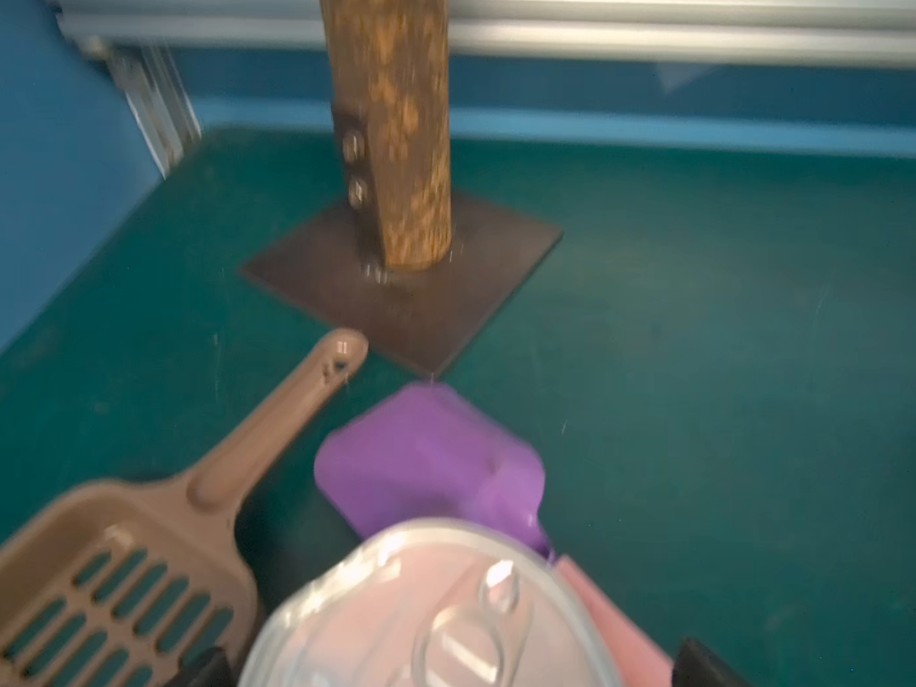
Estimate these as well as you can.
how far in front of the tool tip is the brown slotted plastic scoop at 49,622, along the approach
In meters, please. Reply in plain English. Along the gripper's pointing direction, the brown slotted plastic scoop at 49,622 lies ahead of the fingertips by 0.035 metres.
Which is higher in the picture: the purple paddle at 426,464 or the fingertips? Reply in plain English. The purple paddle at 426,464 is higher in the picture.
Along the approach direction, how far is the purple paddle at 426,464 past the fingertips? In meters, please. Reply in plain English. Looking down the gripper's axis, the fingertips are behind the purple paddle at 426,464 by 0.068 metres.
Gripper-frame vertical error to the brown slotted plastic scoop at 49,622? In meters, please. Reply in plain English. In the gripper's own frame, the vertical correction needed to align with the brown slotted plastic scoop at 49,622 is 0.040 metres down.
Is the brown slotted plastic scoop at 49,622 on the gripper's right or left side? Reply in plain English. Measured against the claw, the brown slotted plastic scoop at 49,622 lies left.
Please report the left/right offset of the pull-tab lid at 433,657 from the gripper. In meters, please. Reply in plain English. Measured left/right from the fingertips, the pull-tab lid at 433,657 sits 0.003 metres left.
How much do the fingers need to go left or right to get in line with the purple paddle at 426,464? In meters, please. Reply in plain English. Measured left/right from the fingertips, the purple paddle at 426,464 sits 0.008 metres left.
